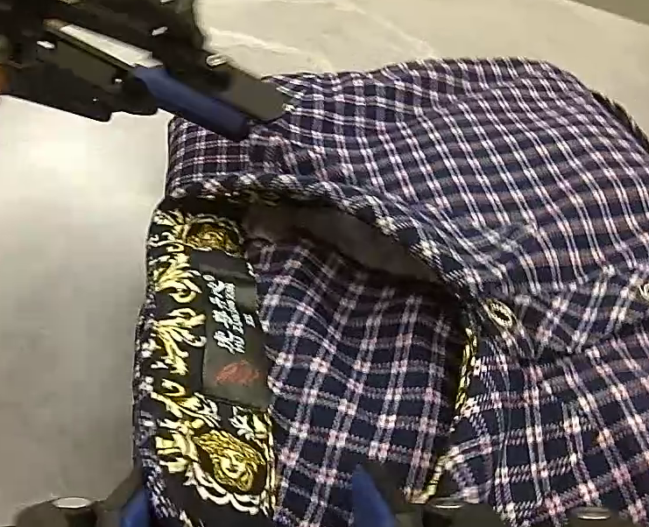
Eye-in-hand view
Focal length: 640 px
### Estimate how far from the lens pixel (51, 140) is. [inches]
~14.9 inches

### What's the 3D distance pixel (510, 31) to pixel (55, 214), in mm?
~403 millimetres

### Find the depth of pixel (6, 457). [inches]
~7.7 inches

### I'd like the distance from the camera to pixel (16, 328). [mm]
~240 millimetres

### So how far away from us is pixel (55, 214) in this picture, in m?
~0.308 metres

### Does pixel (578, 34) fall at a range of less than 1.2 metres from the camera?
yes

